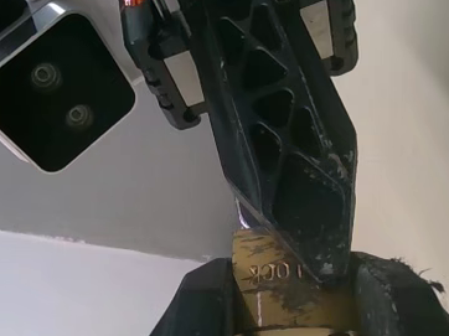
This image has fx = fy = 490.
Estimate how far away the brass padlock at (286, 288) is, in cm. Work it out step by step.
Real size ≈ 2.0 cm
Edges: (240, 288), (350, 288)
Apparent size = 350 - 240 = 110 px
Distance from the camera = focal length * real size / apparent size = 490 * 2.0 / 110 = 8.9 cm
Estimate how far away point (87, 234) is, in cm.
89.4
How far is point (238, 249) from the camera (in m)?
0.095
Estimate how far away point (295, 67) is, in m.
0.099
